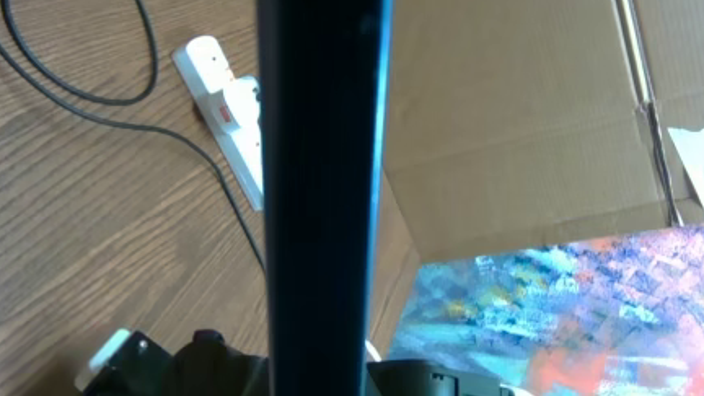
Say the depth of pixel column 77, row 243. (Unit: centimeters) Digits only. 41.1
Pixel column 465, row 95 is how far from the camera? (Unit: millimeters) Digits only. 890
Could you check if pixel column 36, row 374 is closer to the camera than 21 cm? No.
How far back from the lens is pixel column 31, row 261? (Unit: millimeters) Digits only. 376
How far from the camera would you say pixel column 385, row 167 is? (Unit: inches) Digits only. 39.1
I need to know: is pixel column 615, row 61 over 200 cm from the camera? No.
